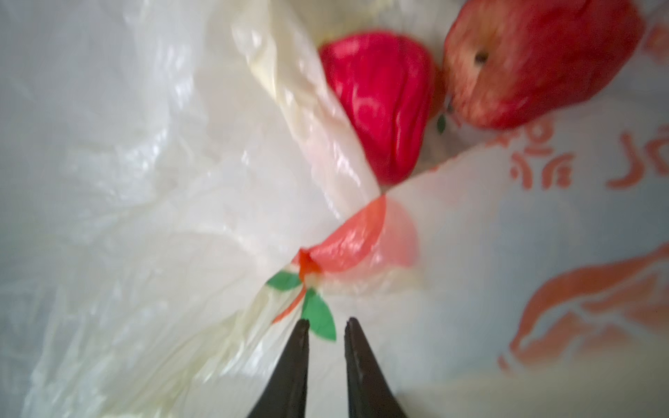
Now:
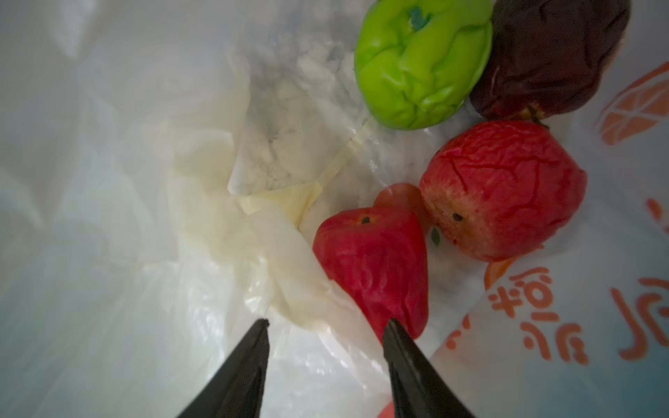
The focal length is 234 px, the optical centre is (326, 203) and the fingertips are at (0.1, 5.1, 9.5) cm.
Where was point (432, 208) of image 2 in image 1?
[451, 64]
